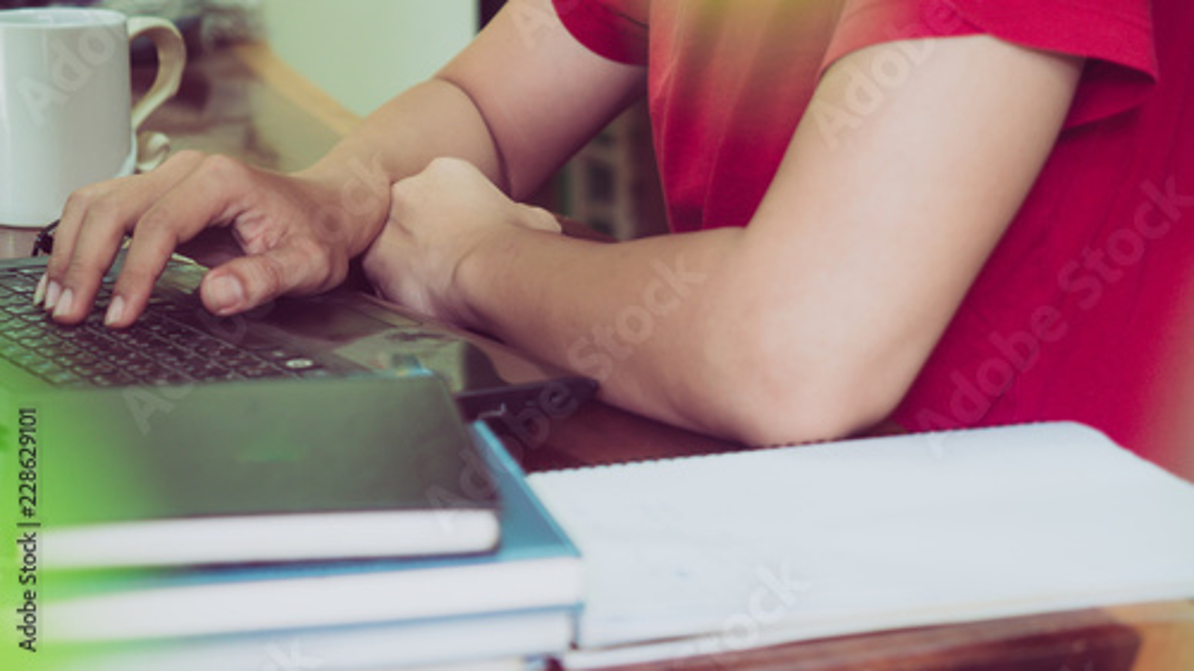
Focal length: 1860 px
Say the depth of the spot at pixel column 751, row 280.
Approximately 100.7 cm

Quick one: depth of the stack of book located at column 292, row 531?
Approximately 73.7 cm

How far is the stack of book located at column 292, row 531 from the blue book located at column 342, row 583?
Approximately 2.9 cm

